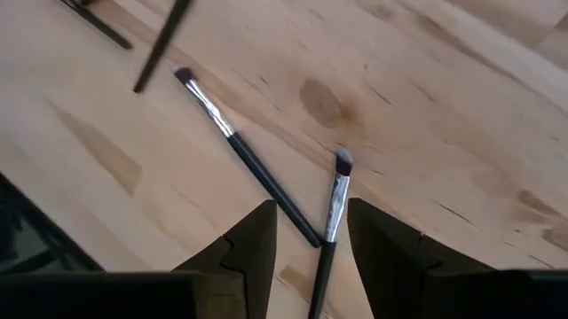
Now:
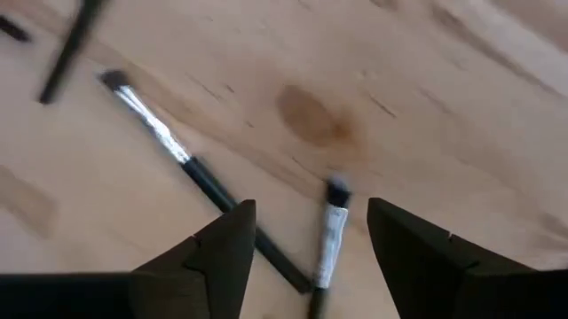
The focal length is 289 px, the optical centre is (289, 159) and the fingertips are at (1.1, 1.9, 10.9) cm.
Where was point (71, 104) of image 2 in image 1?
[155, 94]
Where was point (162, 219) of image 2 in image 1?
[213, 182]
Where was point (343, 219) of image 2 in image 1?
[346, 185]
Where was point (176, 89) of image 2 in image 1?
[226, 82]
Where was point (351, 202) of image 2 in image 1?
[354, 171]
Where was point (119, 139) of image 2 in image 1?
[185, 120]
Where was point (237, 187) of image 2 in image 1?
[267, 157]
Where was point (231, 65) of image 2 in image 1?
[266, 63]
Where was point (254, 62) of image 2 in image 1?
[283, 61]
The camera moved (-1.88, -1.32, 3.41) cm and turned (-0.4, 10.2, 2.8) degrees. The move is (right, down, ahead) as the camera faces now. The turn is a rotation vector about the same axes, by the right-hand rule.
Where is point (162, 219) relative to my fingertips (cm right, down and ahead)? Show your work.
Same point in image 1: (213, 182)
Lens distortion: small
Corrected for the turn = (213, 182) rotated by (0.4, -10.2, -2.8) degrees = (156, 187)
Disparity in y = 187 - 219 = -32 px
Pixels from centre = 187 - 159 = 28 px
Depth = (focal length * move down - pixels from centre * move ahead) / disparity = (289 * (-1.32) - 28 * 3.41) / (-32) = (-381.48 - 95.48) / (-32) = -476.96 / (-32) = 14.9 cm
Right of the camera = (x - centre x) * depth / focal length = (162 - 289) * 14.9 / 289 = -6.5 cm
Down from the camera = (y - centre y) * depth / focal length = (219 - 159) * 14.9 / 289 = 3.1 cm
Offset = (right, down, depth) - fingertips = (-6.5, 3.1, 14.9) - (1.1, 1.9, 10.9) = (-7.6, 1.2, 4.0) cm
Between the fingers? no
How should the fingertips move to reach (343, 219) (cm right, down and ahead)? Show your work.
Same point in image 1: (346, 185)
Lens distortion: small
Corrected for the turn = (346, 185) rotated by (0.4, -10.2, -2.8) degrees = (295, 181)
Disparity in x = 295 - 343 = -48 px
Pixels from centre = 295 - 289 = 6 px
Depth = (focal length * move right - pixels from centre * move ahead) / disparity = (289 * (-1.88) - 6 * 3.41) / (-48) = (-543.32 - 20.46) / (-48) = -563.78 / (-48) = 11.7 cm
Right of the camera = (x - centre x) * depth / focal length = (343 - 289) * 11.7 / 289 = 2.2 cm
Down from the camera = (y - centre y) * depth / focal length = (219 - 159) * 11.7 / 289 = 2.4 cm
Offset = (right, down, depth) - fingertips = (2.2, 2.4, 11.7) - (1.1, 1.9, 10.9) = (1.1, 0.5, 0.8) cm
Between the fingers? maybe
